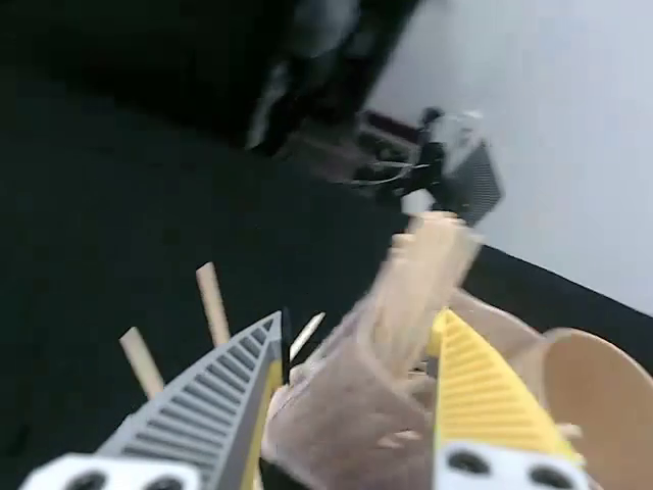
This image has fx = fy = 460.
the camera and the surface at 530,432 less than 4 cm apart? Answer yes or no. no
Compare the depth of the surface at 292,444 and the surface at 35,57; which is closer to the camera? the surface at 292,444
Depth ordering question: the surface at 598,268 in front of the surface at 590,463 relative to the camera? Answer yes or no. no
